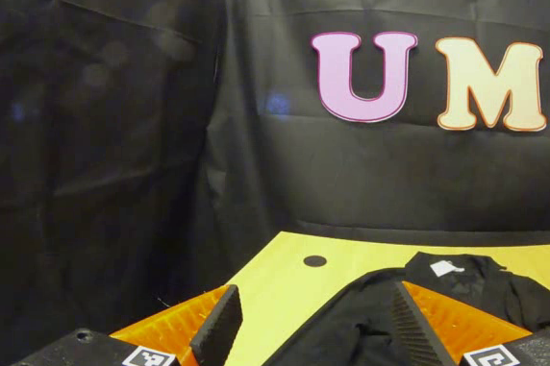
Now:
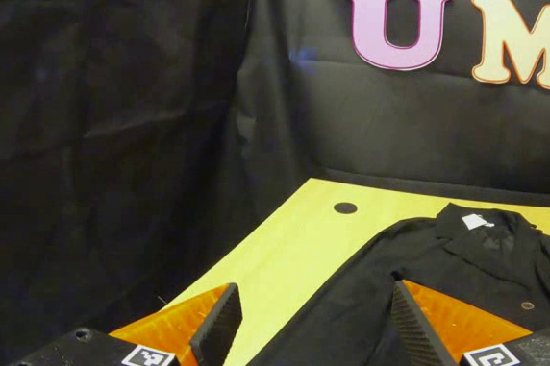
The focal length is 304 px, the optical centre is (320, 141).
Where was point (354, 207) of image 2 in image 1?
[323, 260]
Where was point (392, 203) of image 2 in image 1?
[361, 254]
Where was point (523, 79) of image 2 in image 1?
[490, 123]
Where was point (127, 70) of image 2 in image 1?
[96, 128]
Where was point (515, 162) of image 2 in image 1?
[486, 204]
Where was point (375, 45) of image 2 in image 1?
[341, 98]
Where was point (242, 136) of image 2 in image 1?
[213, 190]
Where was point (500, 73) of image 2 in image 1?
[466, 119]
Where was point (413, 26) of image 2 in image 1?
[379, 76]
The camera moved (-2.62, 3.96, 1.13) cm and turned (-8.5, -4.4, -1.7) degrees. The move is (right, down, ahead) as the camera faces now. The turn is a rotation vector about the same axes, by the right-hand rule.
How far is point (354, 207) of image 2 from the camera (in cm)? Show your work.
In image 1: (323, 260)
Lens distortion: too large to triangulate
Depth ≈ 62.5 cm
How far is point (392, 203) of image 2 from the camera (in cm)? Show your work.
In image 1: (361, 254)
Lens distortion: too large to triangulate
Depth ≈ 64.6 cm
